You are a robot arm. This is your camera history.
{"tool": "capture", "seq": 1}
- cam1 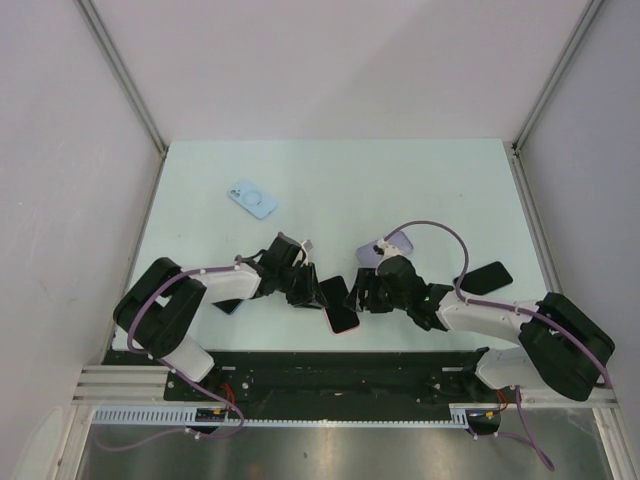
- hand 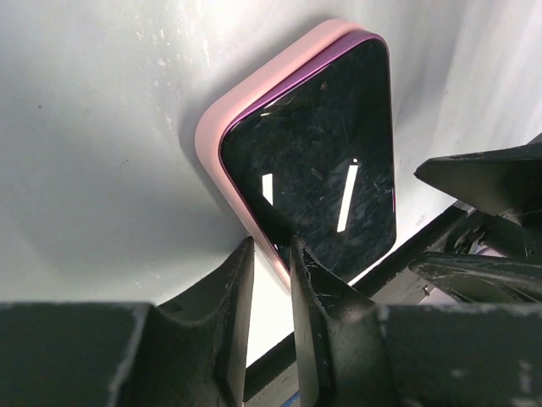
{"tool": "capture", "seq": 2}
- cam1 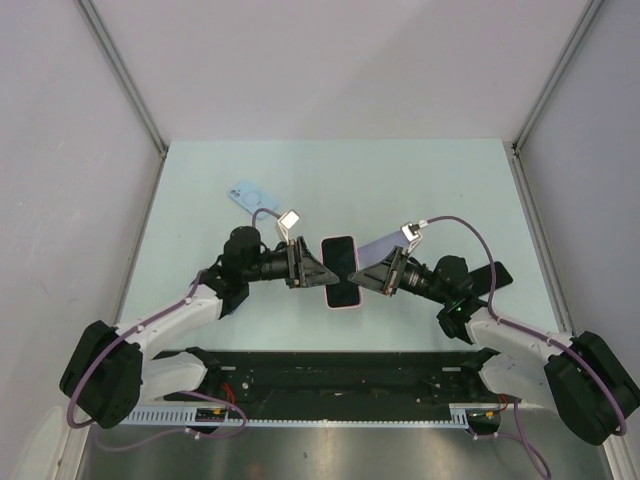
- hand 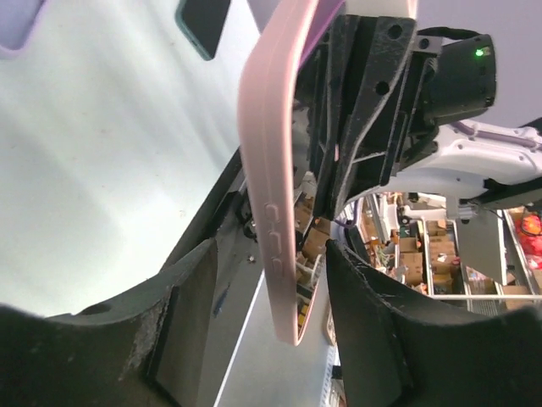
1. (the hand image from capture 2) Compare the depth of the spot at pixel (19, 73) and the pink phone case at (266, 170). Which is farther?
the spot at pixel (19, 73)
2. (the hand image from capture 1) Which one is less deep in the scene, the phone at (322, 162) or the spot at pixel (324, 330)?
the spot at pixel (324, 330)
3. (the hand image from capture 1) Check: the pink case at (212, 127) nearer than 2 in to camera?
no
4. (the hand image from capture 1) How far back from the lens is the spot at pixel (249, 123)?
4.0 in
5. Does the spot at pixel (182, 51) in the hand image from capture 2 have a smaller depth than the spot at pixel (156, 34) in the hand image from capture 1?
no
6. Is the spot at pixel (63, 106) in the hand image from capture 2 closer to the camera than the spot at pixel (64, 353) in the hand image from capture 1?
no
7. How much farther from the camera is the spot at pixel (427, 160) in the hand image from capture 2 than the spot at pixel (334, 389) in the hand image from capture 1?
11.9 in
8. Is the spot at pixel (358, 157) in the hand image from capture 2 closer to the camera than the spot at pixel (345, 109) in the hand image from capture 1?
no
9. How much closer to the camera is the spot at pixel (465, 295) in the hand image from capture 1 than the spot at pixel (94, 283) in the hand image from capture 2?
4.6 in
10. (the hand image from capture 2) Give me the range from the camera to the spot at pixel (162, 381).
2.9 in
